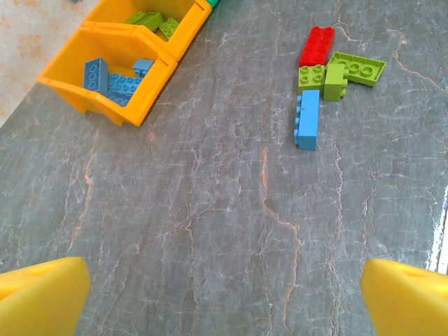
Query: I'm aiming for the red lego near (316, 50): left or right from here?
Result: right
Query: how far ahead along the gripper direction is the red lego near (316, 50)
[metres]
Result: 0.328
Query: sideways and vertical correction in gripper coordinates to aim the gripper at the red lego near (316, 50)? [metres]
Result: right: 0.121 / up: 0.055
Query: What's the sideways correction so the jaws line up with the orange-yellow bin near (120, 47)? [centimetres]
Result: left: 16.6
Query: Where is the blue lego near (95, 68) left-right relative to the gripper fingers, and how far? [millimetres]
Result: left: 205
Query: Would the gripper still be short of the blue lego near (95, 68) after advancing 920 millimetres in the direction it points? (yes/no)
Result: no
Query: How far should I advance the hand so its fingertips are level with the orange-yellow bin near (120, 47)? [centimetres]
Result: 40.3
